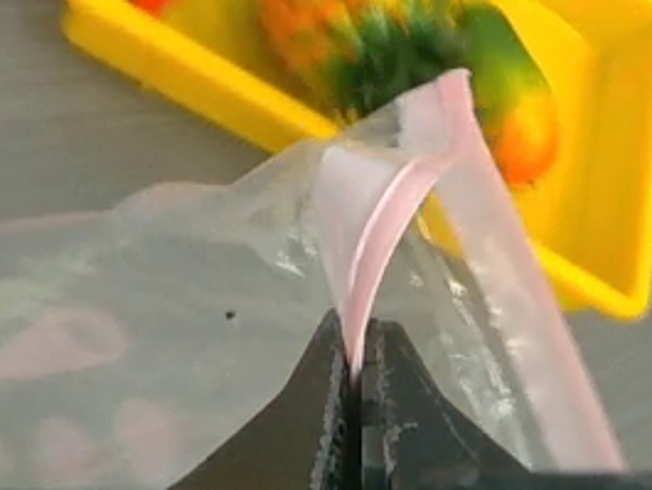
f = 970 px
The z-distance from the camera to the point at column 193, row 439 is 0.458 m.
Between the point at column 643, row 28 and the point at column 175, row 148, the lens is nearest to the point at column 175, row 148.
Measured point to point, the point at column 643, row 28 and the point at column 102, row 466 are 0.468 m apart.
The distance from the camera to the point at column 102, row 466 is 0.435 m.
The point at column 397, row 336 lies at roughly 0.136 m from the camera.
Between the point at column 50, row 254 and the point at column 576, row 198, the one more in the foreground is the point at column 50, row 254.
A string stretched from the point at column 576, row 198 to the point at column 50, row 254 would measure 0.346 m.
